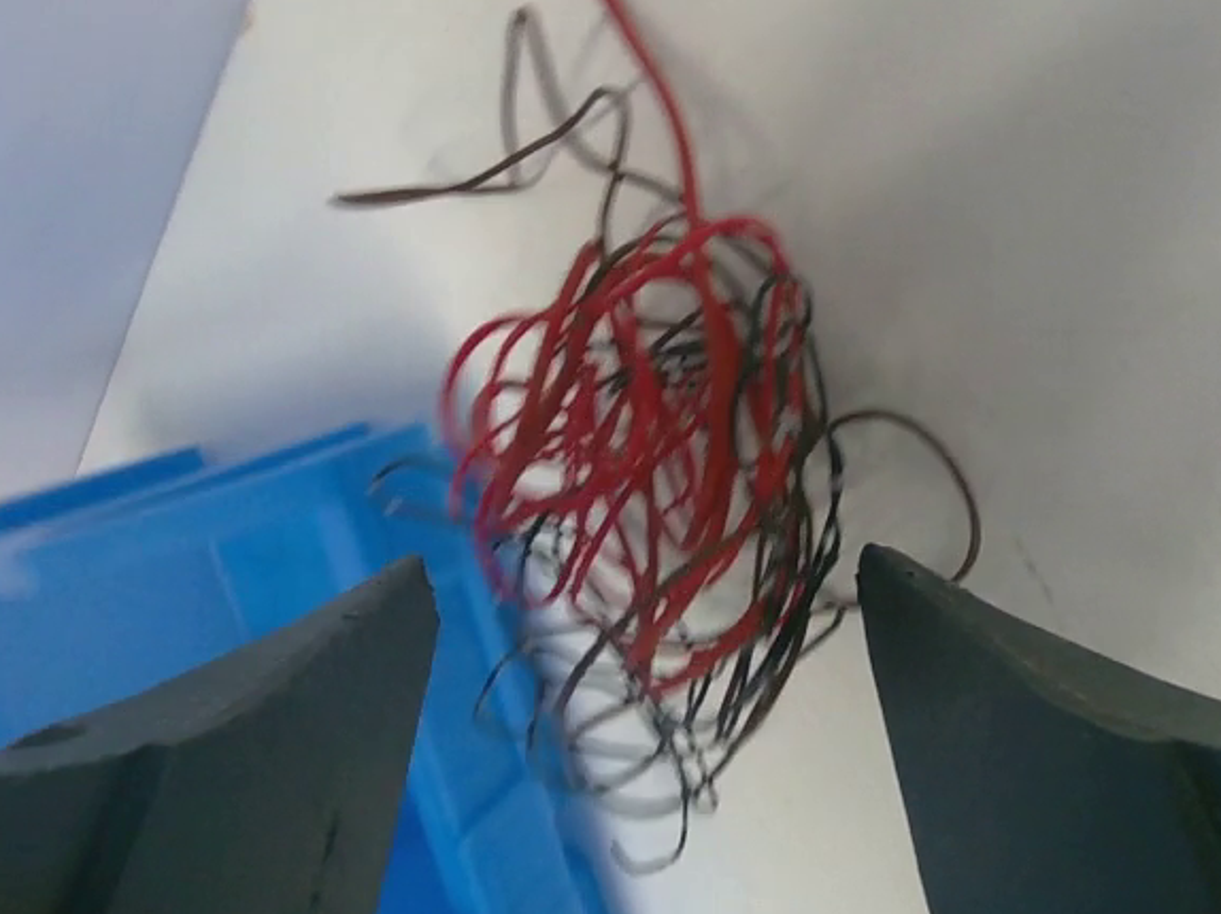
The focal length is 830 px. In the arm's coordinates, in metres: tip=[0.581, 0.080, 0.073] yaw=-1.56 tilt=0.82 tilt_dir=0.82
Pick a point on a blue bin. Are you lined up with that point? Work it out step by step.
Blue bin: pixel (149, 611)
Where the gripper would land if lowered straight down: (748, 507)
Offset right in the picture ≈ -0.290 m
Offset up in the picture ≈ -0.115 m
Picture right, in the arm's axes = (cos(yaw), sin(yaw)) = (cos(-1.56), sin(-1.56)) = (0.011, -1.000)
Picture up, in the arm's axes = (-sin(yaw), cos(yaw)) = (1.000, 0.011)
Move = offset right * picture right + offset up * picture up = -0.290 * (0.011, -1.000) + (-0.115) * (1.000, 0.011) = (-0.118, 0.289) m
Goal = tip + move = (0.581, 0.080) + (-0.118, 0.289) = (0.463, 0.369) m
Distance to move = sqrt((-0.118)^2 + 0.289^2) = 0.312 m
Lined up (within 0.02 m)? 0.312 >= 0.02, so no
